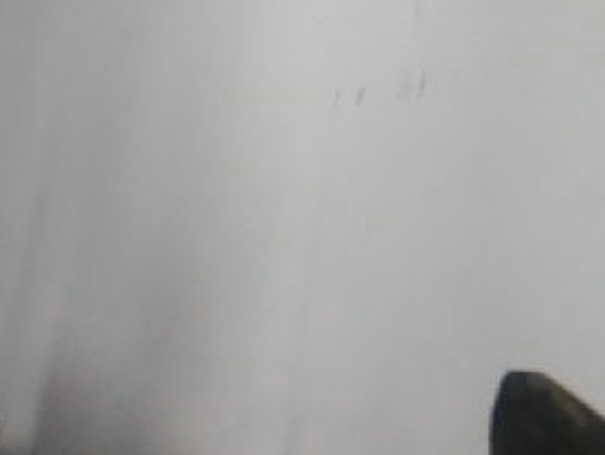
Let me know the depth of the spot at pixel (99, 225). In centimetres, please. Tell me briefly. -> Maybe 31.5 centimeters.
I'd like the distance from the camera to the spot at pixel (370, 415). In centimetres, please. Tell me briefly. -> Roughly 28.0 centimeters from the viewpoint.
Compute the depth of the spot at pixel (30, 90) in camera coordinates. In centimetres, please. Tell me briefly. -> Around 33.3 centimeters.
Please report the distance between the lens and the spot at pixel (263, 59). In centimetres, please. Tell me briefly. -> The camera is 31.0 centimeters from the spot at pixel (263, 59).
what depth is the spot at pixel (487, 108) at
In centimetres, please. Tell me briefly. -> Depth: 28.7 centimeters.
